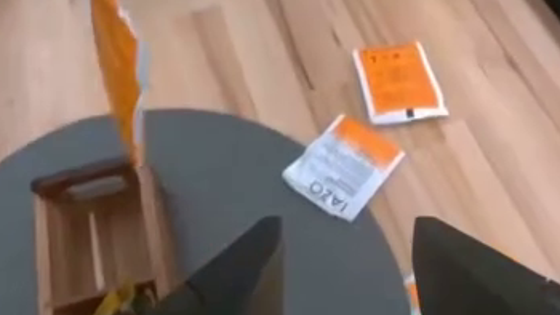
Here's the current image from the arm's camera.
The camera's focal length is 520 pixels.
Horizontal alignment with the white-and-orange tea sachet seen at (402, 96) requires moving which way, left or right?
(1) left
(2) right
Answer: 2
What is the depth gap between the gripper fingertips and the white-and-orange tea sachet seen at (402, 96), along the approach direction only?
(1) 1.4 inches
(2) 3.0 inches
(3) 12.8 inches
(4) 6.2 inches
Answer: 3
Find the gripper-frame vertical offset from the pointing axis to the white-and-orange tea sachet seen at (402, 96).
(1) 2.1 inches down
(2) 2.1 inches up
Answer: 1
